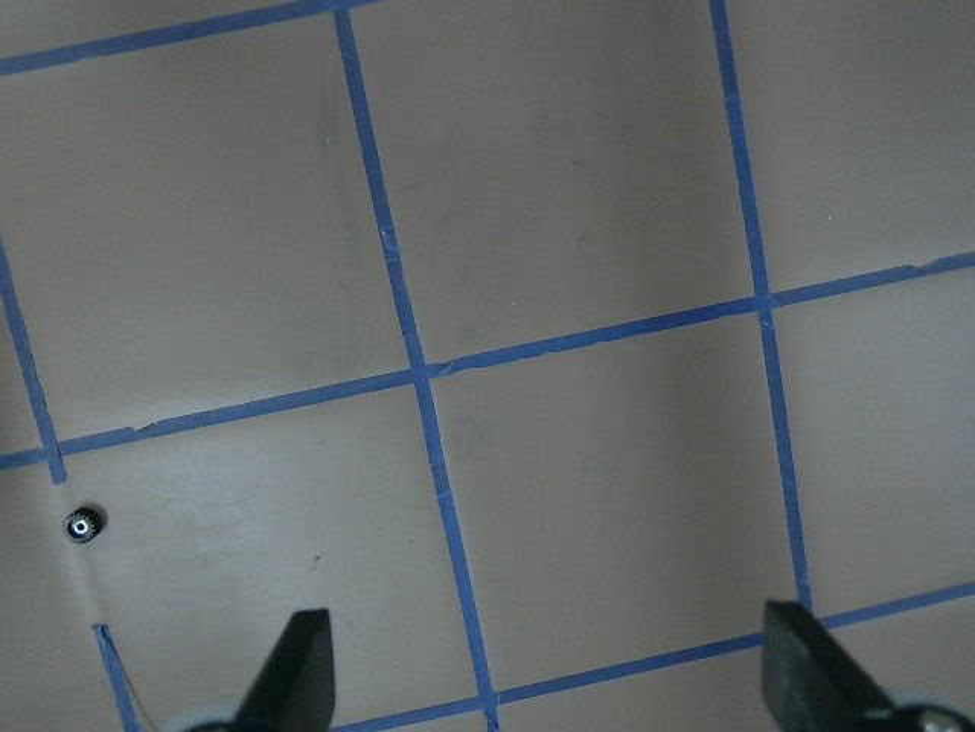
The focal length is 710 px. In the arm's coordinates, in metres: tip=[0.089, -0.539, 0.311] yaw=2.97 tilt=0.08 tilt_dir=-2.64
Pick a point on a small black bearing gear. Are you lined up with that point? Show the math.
Small black bearing gear: at (86, 522)
Where the gripper would land: (481, 423)
Offset right in the image ~ -0.262 m
Offset up in the image ~ -0.057 m
Image right, in the arm's axes = (cos(yaw), sin(yaw)) = (cos(2.97), sin(2.97)) = (-0.985, 0.171)
Image up, in the arm's axes = (-sin(yaw), cos(yaw)) = (-0.171, -0.985)
Move = offset right * image right + offset up * image up = -0.262 * (-0.985, 0.171) + (-0.057) * (-0.171, -0.985) = (0.268, 0.011) m
Target = tip + move = (0.089, -0.539) + (0.268, 0.011) = (0.357, -0.528) m
Distance to move = sqrt(0.268**2 + 0.011**2) = 0.268 m
Lined up (within 0.02 m)? 0.268 >= 0.02, so no
